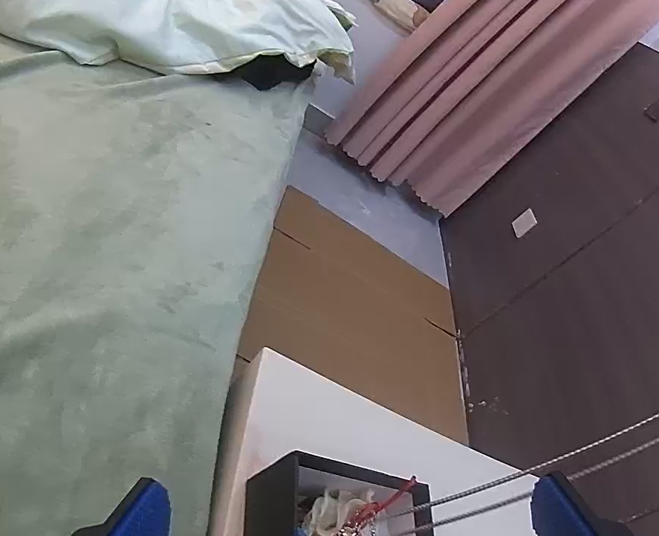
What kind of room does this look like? It looks like a bedroom, with a bed beside a narrow strip of floor.
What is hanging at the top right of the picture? A pink curtain
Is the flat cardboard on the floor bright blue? No, the flat cardboard on the floor is brown.
What is the distance between the camera and the spot at pixel [331, 218]? Report lengths in mm. Roughly is fine. Roughly 1444 mm
